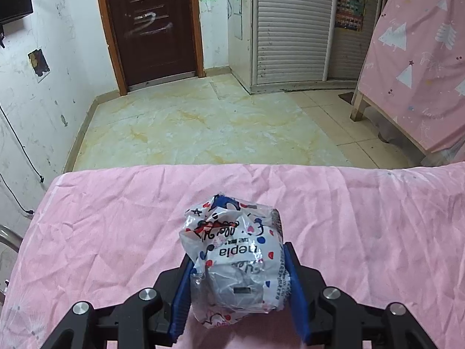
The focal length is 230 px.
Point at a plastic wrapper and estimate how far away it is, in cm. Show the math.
Pixel: (232, 240)
Edges: (194, 264), (283, 249)
Apparent span = √((283 − 194)² + (264 − 249)²) = 90 px
Physical span ≈ 4.2 cm
Depth = focal length × physical span / apparent span = 230 × 4.2 / 90 = 10.7 cm
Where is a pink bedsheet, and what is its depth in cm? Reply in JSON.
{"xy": [433, 240], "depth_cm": 13.8}
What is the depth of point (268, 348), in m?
0.10
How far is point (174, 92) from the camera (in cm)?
193.5
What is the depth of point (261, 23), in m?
1.38
